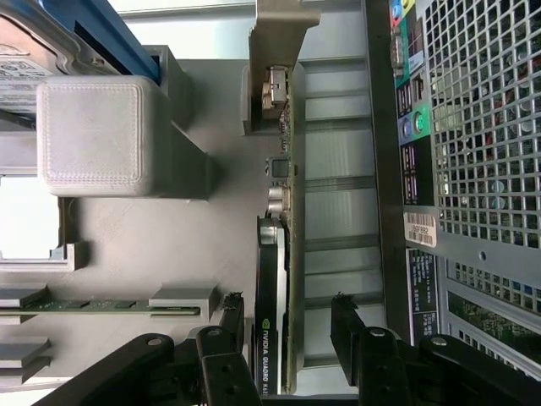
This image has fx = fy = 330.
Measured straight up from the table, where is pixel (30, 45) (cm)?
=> 10.8cm
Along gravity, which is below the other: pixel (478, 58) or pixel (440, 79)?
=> pixel (440, 79)
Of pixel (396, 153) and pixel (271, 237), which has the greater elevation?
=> pixel (271, 237)
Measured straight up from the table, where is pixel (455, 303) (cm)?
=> 3.4cm
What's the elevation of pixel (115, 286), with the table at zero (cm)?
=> 0.0cm
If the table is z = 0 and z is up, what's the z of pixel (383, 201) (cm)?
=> 1.7cm
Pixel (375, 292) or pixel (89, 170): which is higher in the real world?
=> pixel (89, 170)
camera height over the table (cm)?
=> 22.0cm
